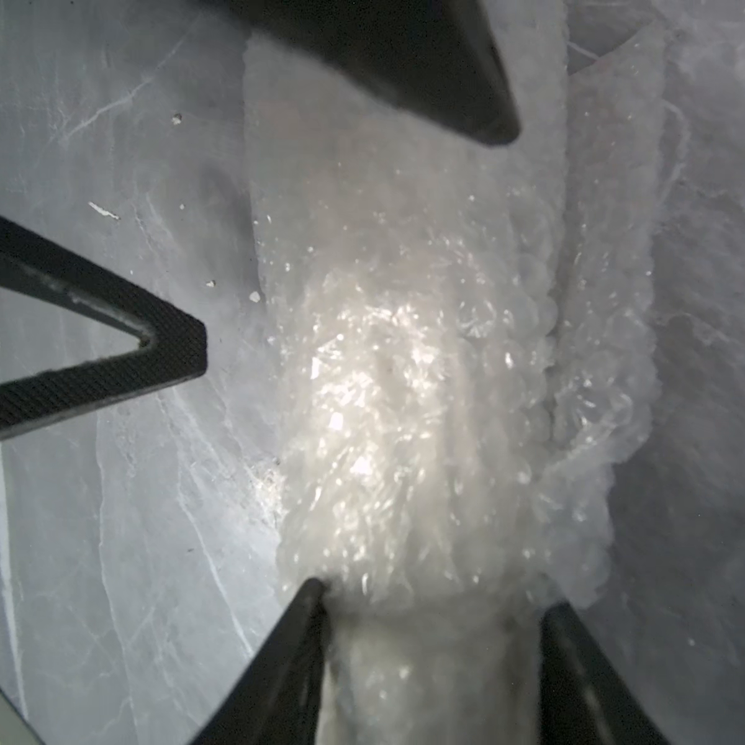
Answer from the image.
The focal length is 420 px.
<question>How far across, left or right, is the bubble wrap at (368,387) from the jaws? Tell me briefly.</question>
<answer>Looks like 1.0 centimetres to the left.</answer>
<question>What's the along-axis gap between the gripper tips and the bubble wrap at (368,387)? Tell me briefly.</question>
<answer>1.3 centimetres ahead.</answer>
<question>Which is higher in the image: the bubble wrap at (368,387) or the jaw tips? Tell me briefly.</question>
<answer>In the image, the bubble wrap at (368,387) appears higher than the jaw tips.</answer>
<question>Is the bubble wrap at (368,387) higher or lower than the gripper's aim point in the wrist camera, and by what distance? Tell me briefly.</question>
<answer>Target offset 4.5 centimetres up.</answer>
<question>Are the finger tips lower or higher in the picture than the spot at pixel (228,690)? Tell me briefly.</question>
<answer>In the picture, the finger tips appear higher than the spot at pixel (228,690).</answer>
